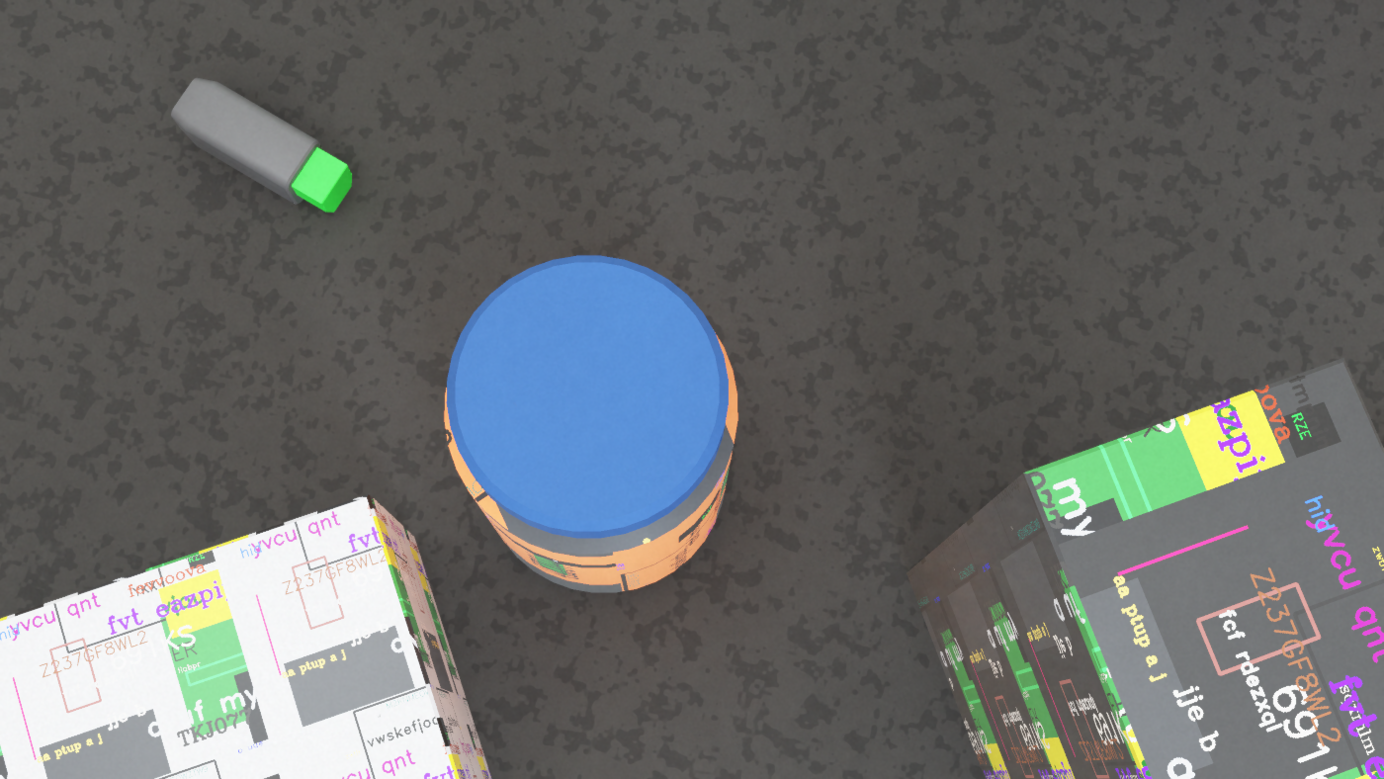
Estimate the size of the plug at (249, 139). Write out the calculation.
Real size: about 5.1 cm
Edge pixels: (180, 98), (344, 195)
Size in pixels = sqrt((344 - 180)^2 + (195 - 98)^2) = 191 px
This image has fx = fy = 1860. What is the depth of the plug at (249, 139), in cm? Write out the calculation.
Distance from the camera = focal length * real size / size in pixels = 1860 * 5.1 / 191 = 49.7 cm
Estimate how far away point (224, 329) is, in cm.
50.8
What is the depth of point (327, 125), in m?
0.520
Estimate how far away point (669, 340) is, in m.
0.393
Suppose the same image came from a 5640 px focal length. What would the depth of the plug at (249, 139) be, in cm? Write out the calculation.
Distance from the camera = focal length * real size / size in pixels = 5640 * 5.1 / 191 = 150.6 cm
